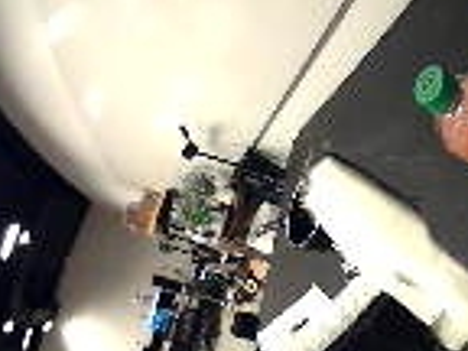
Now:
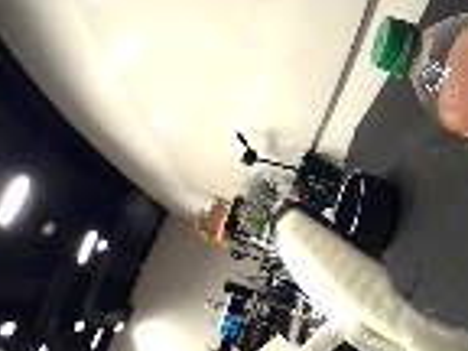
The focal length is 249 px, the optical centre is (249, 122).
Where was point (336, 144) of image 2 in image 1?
[279, 144]
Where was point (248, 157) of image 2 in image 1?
[189, 150]
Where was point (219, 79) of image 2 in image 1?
[168, 69]
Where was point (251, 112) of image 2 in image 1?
[197, 106]
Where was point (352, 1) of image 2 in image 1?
[320, 13]
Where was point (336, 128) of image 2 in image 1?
[281, 128]
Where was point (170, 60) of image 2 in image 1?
[117, 43]
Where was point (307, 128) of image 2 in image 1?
[251, 126]
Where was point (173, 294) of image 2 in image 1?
[98, 289]
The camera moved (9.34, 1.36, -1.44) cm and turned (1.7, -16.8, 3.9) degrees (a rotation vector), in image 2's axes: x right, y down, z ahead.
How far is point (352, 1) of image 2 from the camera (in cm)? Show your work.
Match in image 1: (320, 13)
Lens distortion: too large to triangulate
Depth ≈ 64.1 cm
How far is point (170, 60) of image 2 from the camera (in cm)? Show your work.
Match in image 1: (117, 43)
Lens distortion: too large to triangulate
Depth ≈ 118.7 cm
